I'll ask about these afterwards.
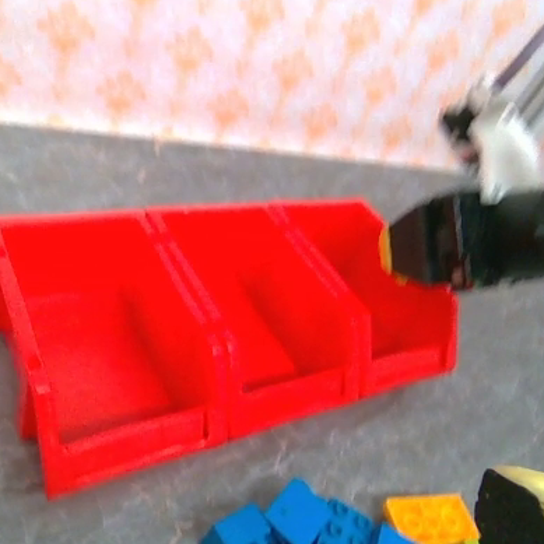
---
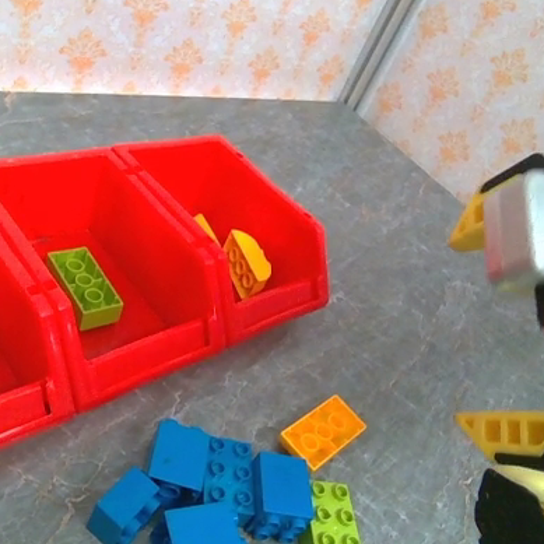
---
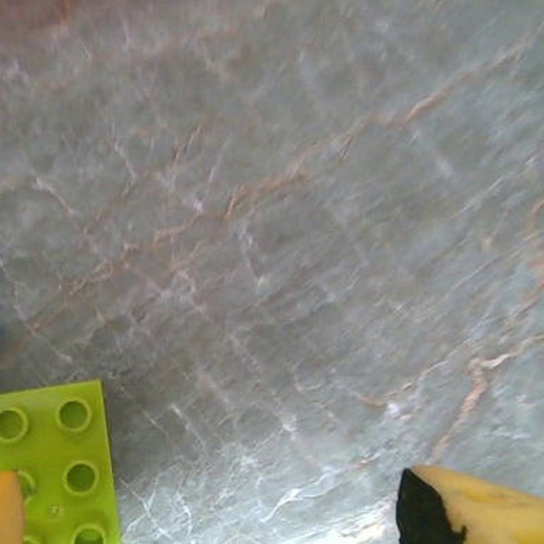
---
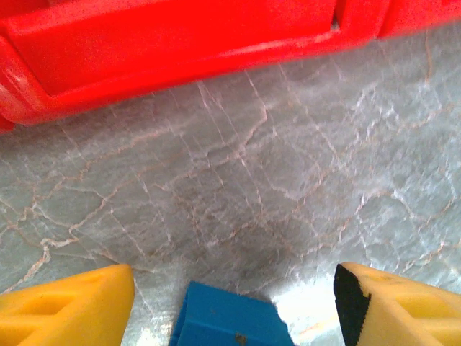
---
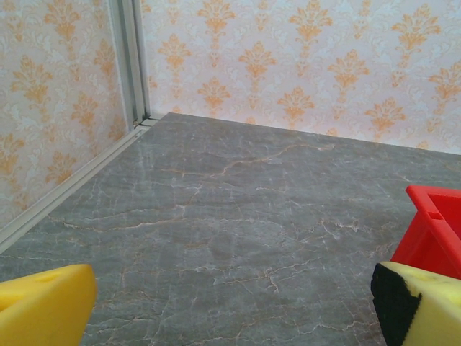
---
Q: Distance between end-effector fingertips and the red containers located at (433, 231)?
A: 151 mm.
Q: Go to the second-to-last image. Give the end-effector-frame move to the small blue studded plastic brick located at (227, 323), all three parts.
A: Left: 1 mm, then down: 13 mm, then back: 7 mm.
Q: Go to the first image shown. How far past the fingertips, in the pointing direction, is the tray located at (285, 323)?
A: 336 mm.
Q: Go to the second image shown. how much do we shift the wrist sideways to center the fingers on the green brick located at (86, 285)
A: Left: 85 mm.
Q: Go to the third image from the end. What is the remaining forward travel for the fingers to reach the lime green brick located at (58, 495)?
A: 34 mm.
